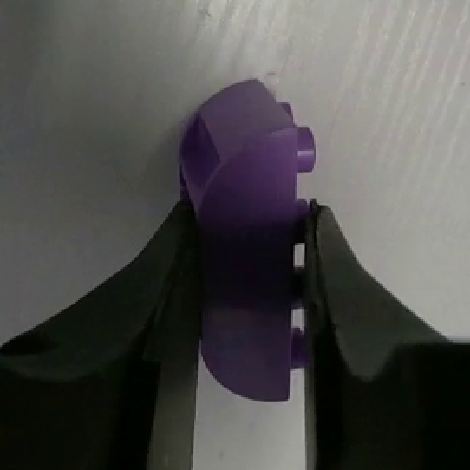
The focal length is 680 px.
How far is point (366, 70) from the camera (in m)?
0.160
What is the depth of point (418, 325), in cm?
8.2
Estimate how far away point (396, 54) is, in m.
0.160
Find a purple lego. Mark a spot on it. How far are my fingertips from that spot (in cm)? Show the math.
Where the fingertips would meet: at (257, 217), depth ~ 14.9 cm
Purple lego: at (245, 153), depth ~ 12.5 cm
Forward = object depth - fingertip depth = 12.5 - 14.9 = -2.4 cm
Right of the fingertips ~ -0.1 cm
Down from the fingertips ~ -1.4 cm
Total distance = sqrt(forward**2 + right**2 + down**2) = sqrt((-2.4)**2 + (-0.1)**2 + (-1.4)**2) = 2.8 cm
